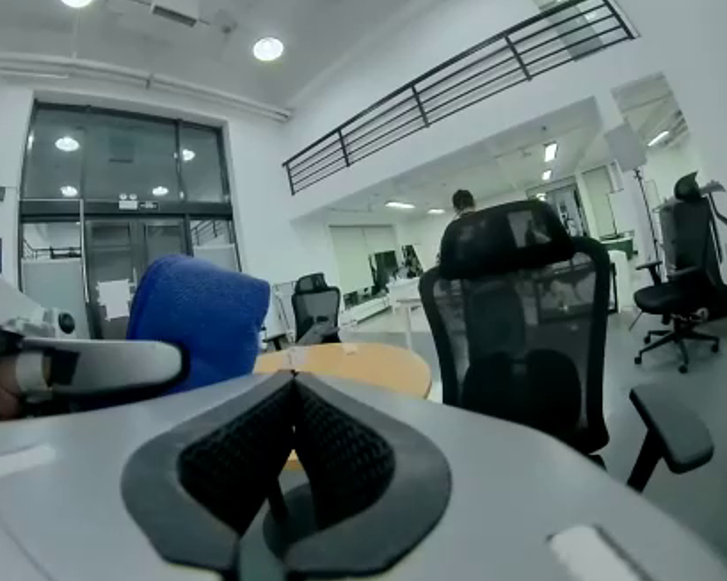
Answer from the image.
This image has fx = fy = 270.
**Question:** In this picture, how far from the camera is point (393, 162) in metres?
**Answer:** It's about 3.86 m away.

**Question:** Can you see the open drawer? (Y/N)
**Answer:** N

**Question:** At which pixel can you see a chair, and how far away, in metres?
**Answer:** (518, 327), 0.71 m

